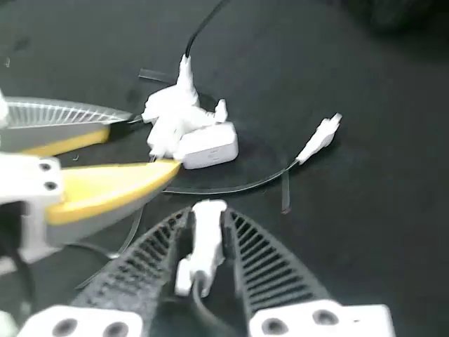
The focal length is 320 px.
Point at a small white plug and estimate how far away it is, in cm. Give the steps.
Pixel: (326, 130)
Edge pixels: (313, 134), (328, 145)
Size in pixels = √((328 - 313)² + (145 - 134)²) = 19 px
Actual size ≈ 1.7 cm
Distance = focal length · actual size / size in pixels = 320 · 1.7 / 19 = 28.6 cm
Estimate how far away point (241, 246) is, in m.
0.104
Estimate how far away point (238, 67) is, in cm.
36.6
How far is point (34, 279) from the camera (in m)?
0.252
